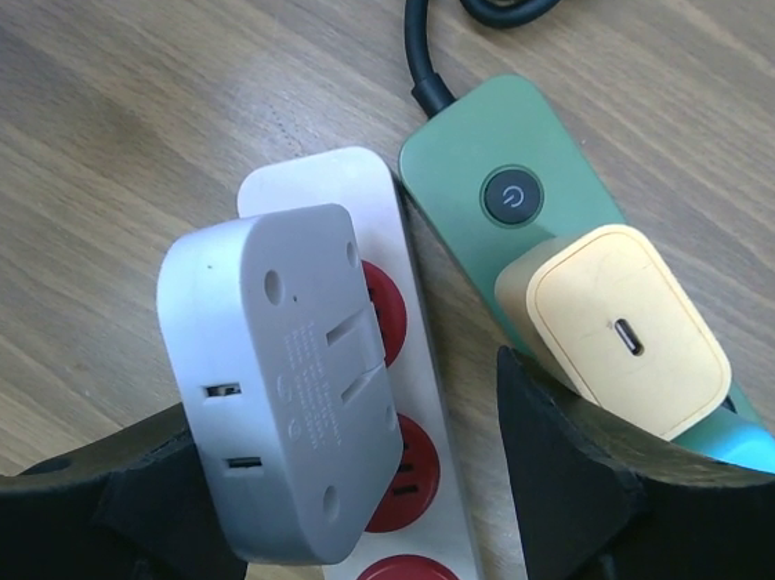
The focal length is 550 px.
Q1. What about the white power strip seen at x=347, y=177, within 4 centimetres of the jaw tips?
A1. No

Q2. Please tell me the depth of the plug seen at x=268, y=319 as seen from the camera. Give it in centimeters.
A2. 8.9

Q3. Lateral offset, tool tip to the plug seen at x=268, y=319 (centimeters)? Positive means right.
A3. -1.8

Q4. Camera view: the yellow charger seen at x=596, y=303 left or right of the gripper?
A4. right

